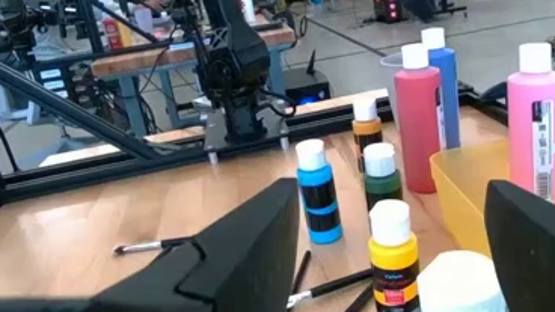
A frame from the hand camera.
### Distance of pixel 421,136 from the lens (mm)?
About 511 mm from the camera.

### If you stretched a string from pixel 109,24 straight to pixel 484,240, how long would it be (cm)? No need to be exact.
Roughly 205 cm.

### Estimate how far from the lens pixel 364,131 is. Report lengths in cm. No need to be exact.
That's 56 cm.

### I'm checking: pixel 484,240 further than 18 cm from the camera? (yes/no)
yes

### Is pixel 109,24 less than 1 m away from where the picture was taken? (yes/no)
no

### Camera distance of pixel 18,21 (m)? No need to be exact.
It's about 1.92 m away.

